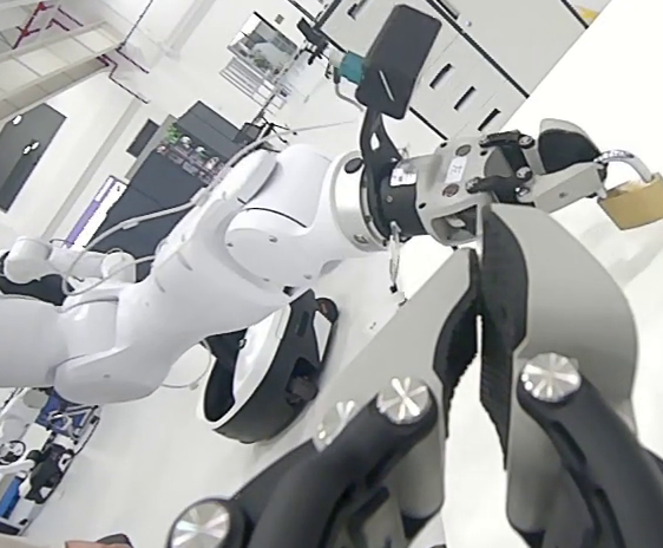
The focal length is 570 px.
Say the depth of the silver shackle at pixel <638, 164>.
The camera is 31.0 centimeters from the silver shackle at pixel <638, 164>.
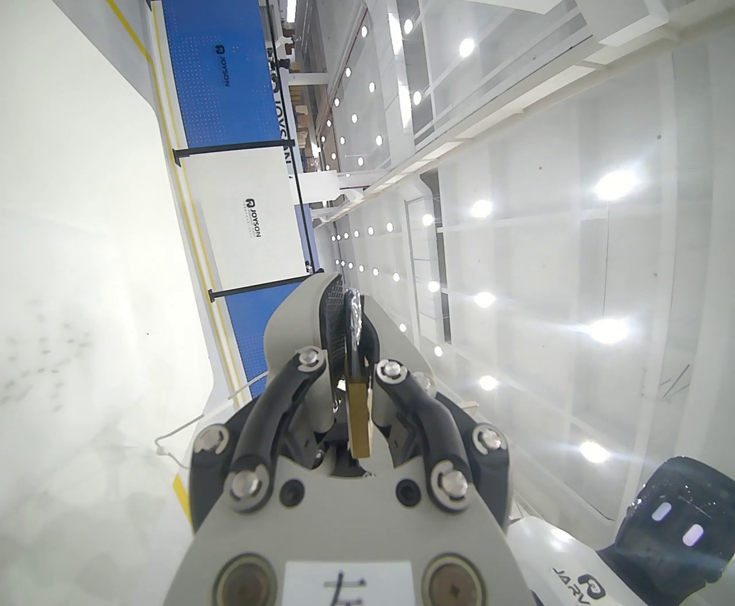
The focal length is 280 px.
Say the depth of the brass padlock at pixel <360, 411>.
The camera is 11.4 centimeters from the brass padlock at pixel <360, 411>.
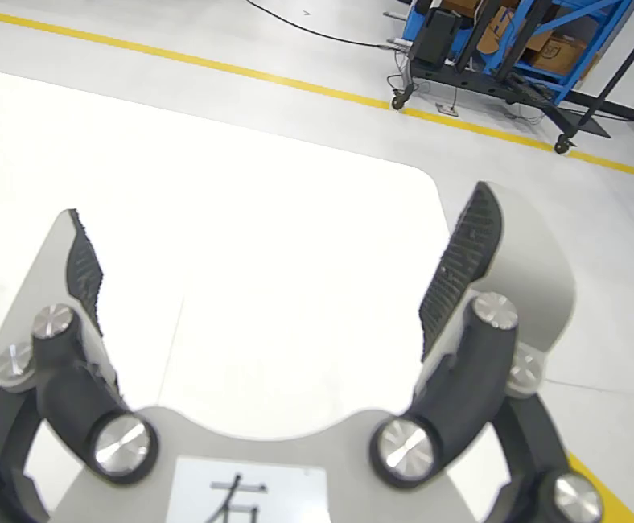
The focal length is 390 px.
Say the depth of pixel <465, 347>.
The camera is 8.1 centimeters from pixel <465, 347>.
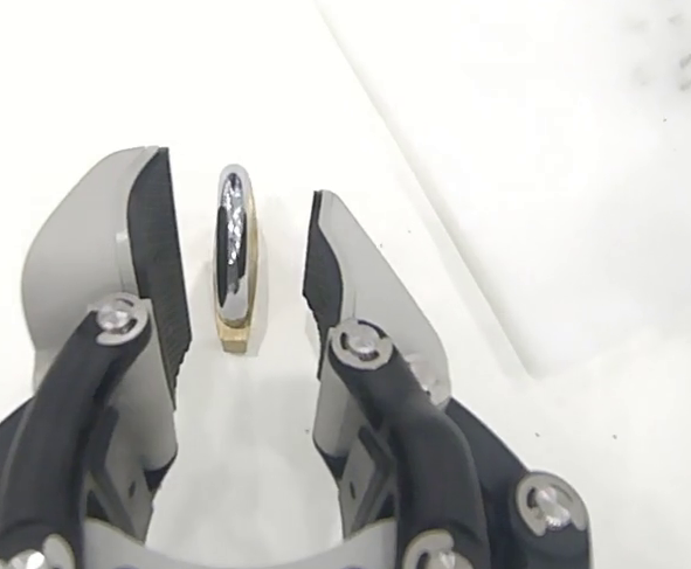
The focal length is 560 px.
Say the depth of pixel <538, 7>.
The camera is 21.1 centimeters from pixel <538, 7>.
